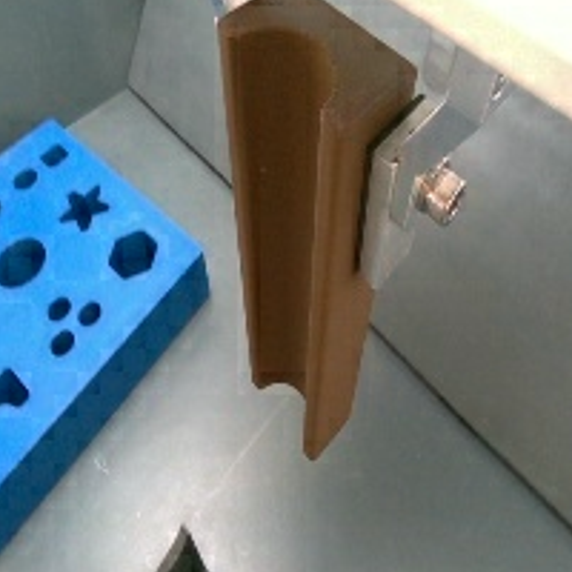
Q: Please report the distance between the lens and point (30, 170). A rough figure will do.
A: 0.45 meters.
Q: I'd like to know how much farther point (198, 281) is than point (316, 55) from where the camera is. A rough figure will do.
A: 0.29 meters.
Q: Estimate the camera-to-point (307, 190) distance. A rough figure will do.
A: 0.15 meters.
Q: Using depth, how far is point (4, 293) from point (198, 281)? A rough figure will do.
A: 0.16 meters.
